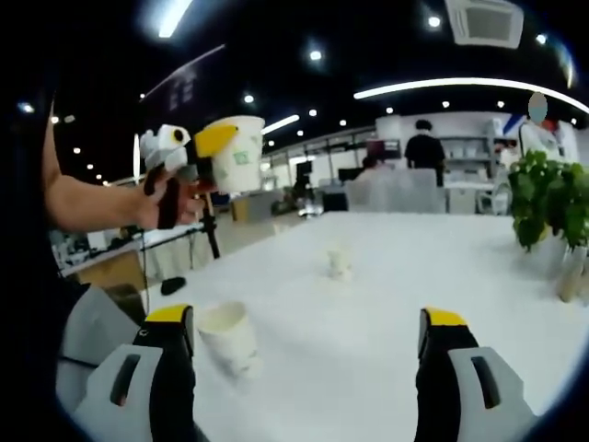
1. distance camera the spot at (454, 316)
7.3 centimeters
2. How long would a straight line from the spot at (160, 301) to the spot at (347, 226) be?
83.1 centimeters
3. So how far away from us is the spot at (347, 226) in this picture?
92.6 centimeters
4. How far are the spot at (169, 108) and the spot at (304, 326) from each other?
92.3 centimeters
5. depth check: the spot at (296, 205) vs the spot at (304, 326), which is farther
the spot at (296, 205)
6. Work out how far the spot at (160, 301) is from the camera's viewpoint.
41.0 centimeters
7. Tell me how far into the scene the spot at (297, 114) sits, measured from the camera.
411.7 centimeters
